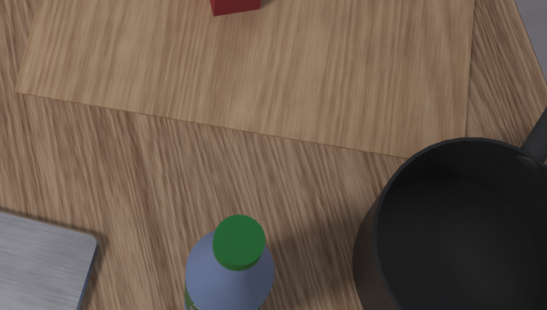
Give me the depth of pixel (185, 173).
1: 76 centimeters 2: 256 centimeters 3: 41 centimeters 4: 139 centimeters
1
Tell me which of pixel (176, 198) and the bottle at (228, 274) sits nearer to the lens.
1: the bottle at (228, 274) 2: pixel (176, 198)
1
Camera-to-pixel (511, 257) range?
1: 128 centimeters 2: 76 centimeters
2
Estimate the camera's range to pixel (274, 64).
1: 45 centimeters 2: 80 centimeters 3: 141 centimeters
2
